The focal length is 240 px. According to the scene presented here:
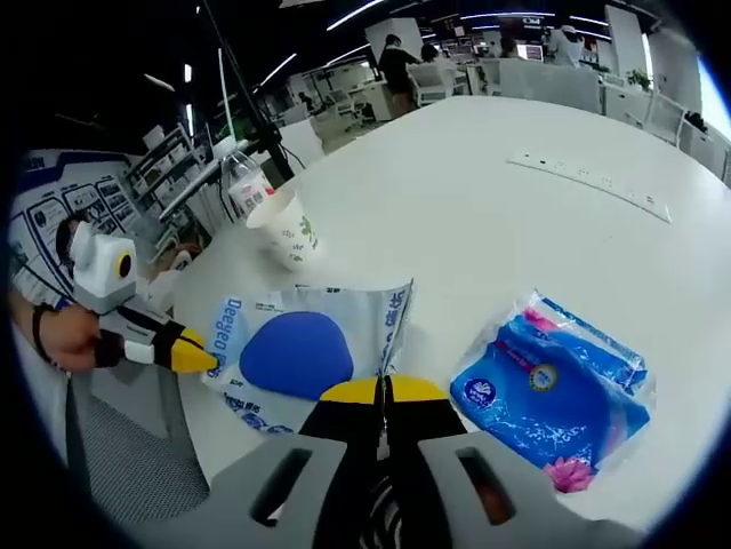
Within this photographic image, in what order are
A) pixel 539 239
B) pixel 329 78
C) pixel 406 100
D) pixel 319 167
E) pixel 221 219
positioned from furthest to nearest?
pixel 329 78, pixel 406 100, pixel 221 219, pixel 319 167, pixel 539 239

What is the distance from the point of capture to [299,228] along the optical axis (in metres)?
0.246

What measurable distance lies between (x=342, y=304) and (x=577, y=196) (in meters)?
0.314

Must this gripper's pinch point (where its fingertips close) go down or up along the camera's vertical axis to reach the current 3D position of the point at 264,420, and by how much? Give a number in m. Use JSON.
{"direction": "down", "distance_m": 0.066}

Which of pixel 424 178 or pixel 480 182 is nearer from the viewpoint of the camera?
pixel 480 182

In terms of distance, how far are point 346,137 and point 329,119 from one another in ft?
2.759

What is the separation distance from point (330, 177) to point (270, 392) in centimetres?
40.9

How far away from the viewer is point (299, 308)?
22.2 cm

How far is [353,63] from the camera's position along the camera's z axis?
11.830 ft

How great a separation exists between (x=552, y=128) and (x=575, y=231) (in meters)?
0.395

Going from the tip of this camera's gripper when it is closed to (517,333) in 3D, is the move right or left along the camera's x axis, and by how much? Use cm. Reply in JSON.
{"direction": "right", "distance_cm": 7.1}

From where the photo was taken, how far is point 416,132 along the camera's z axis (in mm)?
520

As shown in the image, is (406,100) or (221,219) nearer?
(221,219)

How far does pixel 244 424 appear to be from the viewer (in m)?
0.159

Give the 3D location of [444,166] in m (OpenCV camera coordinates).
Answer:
(0.110, -0.163, 0.352)

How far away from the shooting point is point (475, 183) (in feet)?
0.963

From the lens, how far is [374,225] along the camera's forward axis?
0.293 m

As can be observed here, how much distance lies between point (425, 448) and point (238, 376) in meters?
0.194

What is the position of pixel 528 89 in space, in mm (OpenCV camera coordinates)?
(610, -717, 620)

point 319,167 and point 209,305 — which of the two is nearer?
point 209,305

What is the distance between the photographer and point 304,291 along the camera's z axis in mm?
233

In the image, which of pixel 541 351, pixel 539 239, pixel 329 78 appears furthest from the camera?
pixel 329 78

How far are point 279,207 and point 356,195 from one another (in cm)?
13.6

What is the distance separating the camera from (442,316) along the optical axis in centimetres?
18.3

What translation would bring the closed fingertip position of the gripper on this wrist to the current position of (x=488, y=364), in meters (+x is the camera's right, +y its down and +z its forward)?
(0.061, 0.006, 0.007)

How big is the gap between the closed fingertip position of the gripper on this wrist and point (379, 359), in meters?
0.037

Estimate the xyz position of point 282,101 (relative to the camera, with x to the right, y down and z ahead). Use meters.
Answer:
(-2.018, -3.602, 4.002)
